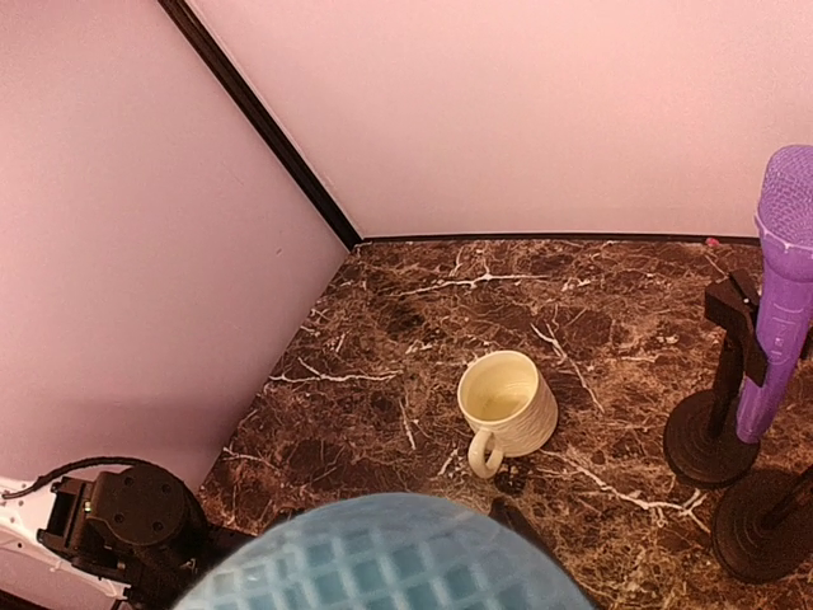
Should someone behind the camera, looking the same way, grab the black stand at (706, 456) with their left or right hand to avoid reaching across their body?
right
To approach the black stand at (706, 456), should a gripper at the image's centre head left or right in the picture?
right
